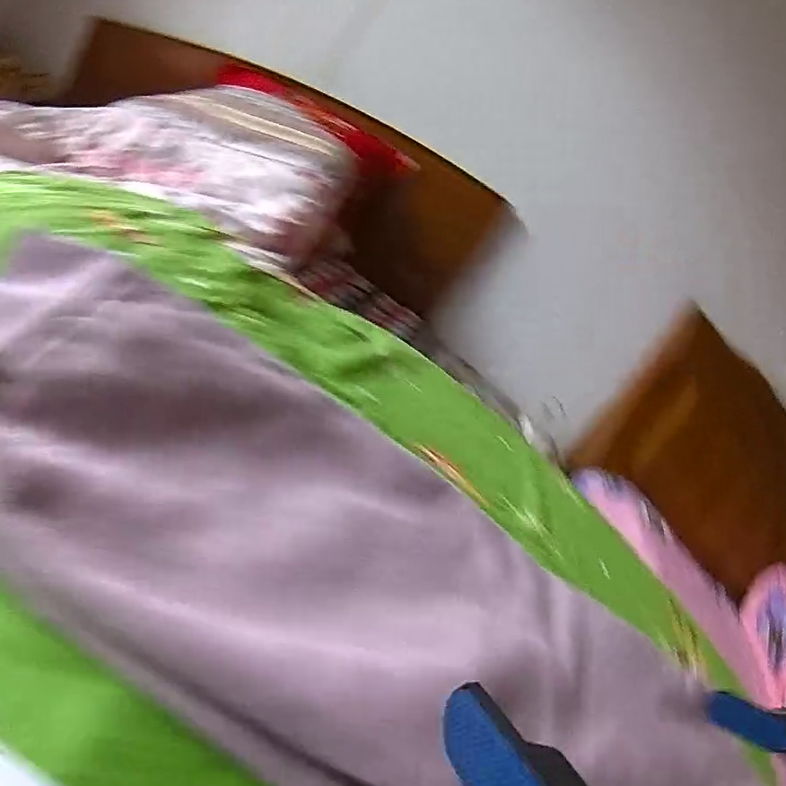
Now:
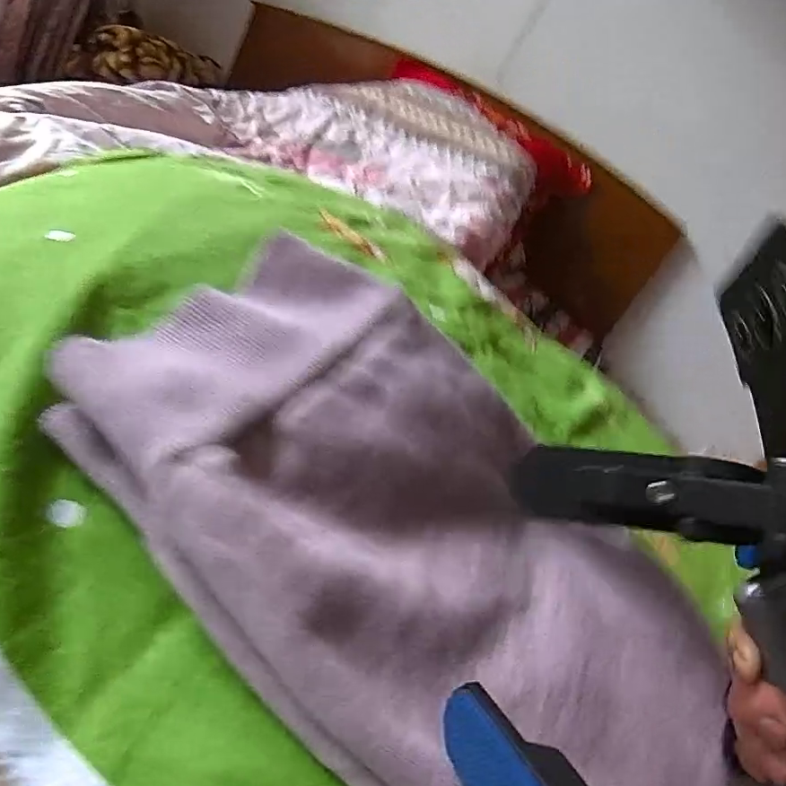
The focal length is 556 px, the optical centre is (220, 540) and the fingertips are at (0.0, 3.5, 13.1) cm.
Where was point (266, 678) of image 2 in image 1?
out of view
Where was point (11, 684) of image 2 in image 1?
out of view
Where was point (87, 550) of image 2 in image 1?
out of view
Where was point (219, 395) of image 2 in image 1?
out of view
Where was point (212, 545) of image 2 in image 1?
out of view
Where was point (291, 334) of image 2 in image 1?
[24, 301]
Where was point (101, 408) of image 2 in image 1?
out of view
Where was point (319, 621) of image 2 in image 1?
[41, 511]
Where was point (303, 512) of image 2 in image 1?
[33, 433]
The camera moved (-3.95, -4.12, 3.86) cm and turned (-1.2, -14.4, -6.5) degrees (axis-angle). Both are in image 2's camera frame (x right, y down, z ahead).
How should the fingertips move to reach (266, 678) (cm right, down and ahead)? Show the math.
Same point in image 1: out of view, so can't triangulate
Estimated depth ≈ 14.0 cm
Right of the camera = (x - centre x) × depth / focal length = (266 - 220) × 14.0 / 556 = 1.2 cm
Down from the camera = (y - centre y) × depth / focal length = (678 - 540) × 14.0 / 556 = 3.5 cm
From the fingertips = (right, down, depth) - fingertips = (1.2, 3.5, 14.0) - (0.0, 3.5, 13.1) = (1.2, 0.0, 0.9) cm
Is that point where the fingertips would close? maybe
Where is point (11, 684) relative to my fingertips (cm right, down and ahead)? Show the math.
Same point in image 1: out of view, so can't triangulate
Estimated depth ≈ 14.2 cm
Right of the camera ≈ -5.8 cm
Down from the camera ≈ 4.0 cm
From the fingertips = (right, down, depth) - fingertips = (-5.8, 4.0, 14.2) - (0.0, 3.5, 13.1) = (-5.8, 0.5, 1.1) cm
Is that point where the fingertips would close? no
